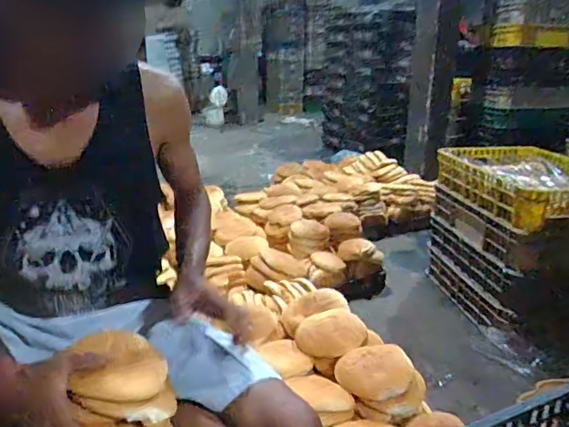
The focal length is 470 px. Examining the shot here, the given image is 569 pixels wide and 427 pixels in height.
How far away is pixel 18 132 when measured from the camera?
2.170 feet

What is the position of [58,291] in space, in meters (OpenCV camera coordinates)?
(-0.372, 0.128, 0.775)

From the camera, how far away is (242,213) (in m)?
2.08

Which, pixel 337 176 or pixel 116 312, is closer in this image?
pixel 116 312

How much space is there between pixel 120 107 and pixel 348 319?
0.72 metres

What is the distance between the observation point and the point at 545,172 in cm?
179.1

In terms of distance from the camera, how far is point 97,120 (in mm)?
699

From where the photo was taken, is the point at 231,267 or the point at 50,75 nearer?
the point at 50,75

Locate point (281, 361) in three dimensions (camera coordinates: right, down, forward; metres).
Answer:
(-0.006, 0.336, 1.068)

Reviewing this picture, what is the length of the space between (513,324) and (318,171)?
1.42m

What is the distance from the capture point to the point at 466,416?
135.0 centimetres

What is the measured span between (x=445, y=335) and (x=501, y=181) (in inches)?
21.93

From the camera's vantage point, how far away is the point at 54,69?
25.85 inches

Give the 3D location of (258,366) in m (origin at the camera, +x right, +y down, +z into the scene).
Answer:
(-0.040, 0.240, 0.738)

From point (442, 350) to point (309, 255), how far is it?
57.5 centimetres

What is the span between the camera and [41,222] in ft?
2.33

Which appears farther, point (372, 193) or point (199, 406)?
point (372, 193)

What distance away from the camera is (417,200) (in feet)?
7.86

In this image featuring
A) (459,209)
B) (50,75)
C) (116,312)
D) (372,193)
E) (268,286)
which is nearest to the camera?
(50,75)

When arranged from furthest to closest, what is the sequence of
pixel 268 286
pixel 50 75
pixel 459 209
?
pixel 459 209, pixel 268 286, pixel 50 75

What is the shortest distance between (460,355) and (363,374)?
72.8 cm

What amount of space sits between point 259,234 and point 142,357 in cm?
129.4

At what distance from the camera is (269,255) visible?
70.24 inches
